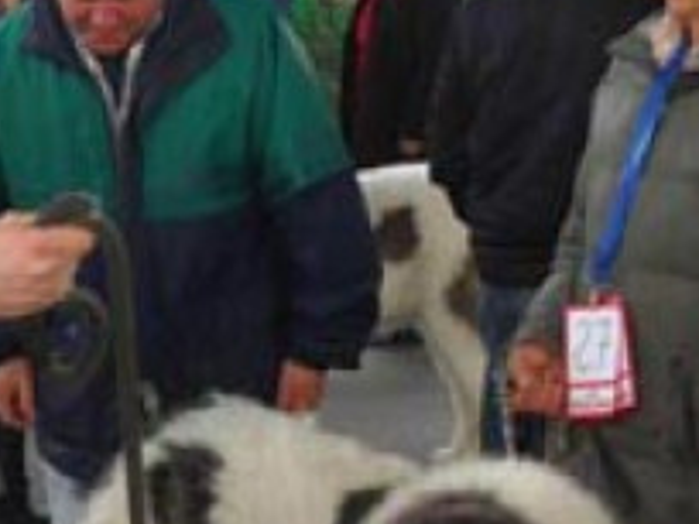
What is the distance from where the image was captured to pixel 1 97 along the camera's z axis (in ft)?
14.8

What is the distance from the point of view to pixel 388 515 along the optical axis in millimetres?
3892

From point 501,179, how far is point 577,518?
2.52 m

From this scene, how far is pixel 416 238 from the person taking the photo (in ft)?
28.9

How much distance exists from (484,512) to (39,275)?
1.28m

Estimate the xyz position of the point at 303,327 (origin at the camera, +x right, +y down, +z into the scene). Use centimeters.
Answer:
(-9, 13, 464)

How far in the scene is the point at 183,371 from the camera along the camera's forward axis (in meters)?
4.61

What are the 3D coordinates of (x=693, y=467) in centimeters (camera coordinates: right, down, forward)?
(55, 33, 381)

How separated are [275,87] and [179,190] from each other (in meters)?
0.27

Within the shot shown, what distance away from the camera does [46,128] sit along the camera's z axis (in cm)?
446

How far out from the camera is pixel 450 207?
866 cm

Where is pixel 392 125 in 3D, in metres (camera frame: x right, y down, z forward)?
(0.19, -0.63, 10.98)

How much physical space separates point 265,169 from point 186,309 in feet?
1.06

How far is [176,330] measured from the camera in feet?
15.0

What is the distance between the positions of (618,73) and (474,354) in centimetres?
486

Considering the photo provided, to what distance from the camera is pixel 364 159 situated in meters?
11.1

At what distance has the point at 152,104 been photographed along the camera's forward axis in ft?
14.4
